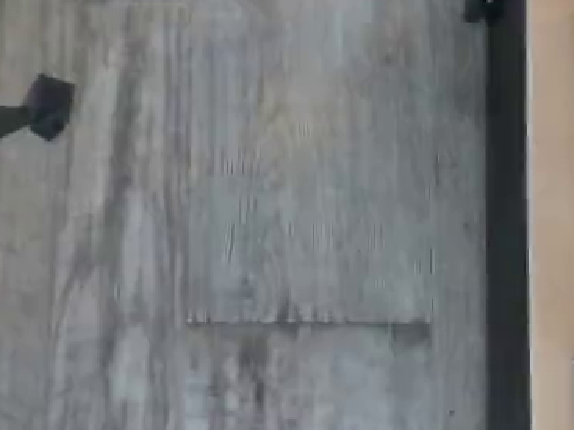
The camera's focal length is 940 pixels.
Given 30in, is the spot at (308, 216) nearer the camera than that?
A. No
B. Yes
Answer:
B
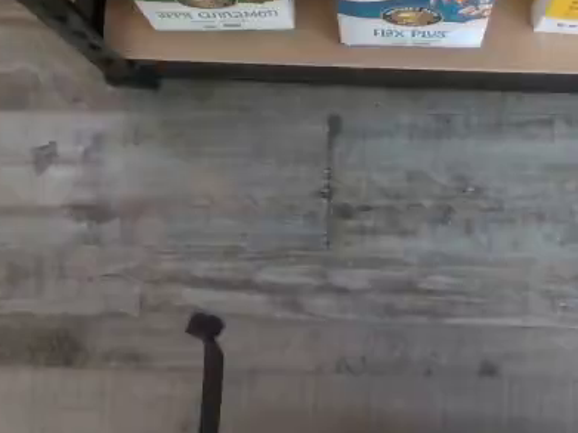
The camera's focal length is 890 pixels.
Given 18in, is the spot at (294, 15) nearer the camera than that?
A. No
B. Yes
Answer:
A
